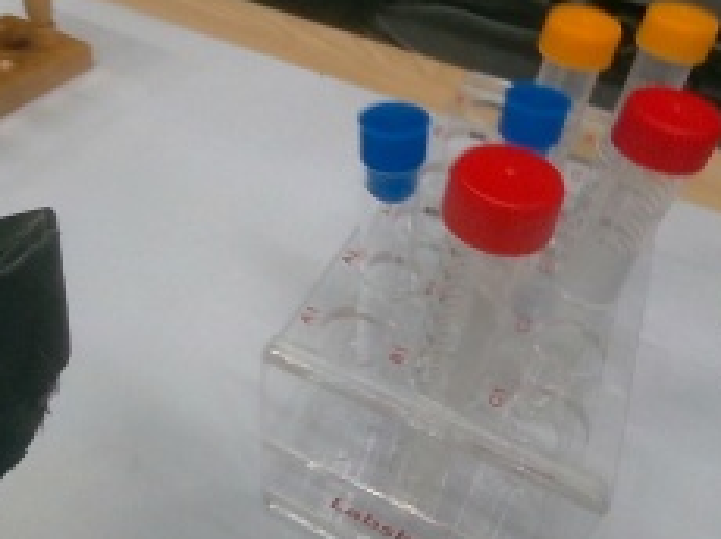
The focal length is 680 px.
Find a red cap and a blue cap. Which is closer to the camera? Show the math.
Red cap: pixel (503, 189), depth ≈ 12.0 cm
Blue cap: pixel (534, 108), depth ≈ 16.3 cm
Comparison: 12.0 < 16.3
Closer to the camera: red cap
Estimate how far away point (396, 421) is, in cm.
15.0
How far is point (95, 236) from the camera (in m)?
0.286
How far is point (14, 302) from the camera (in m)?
0.072
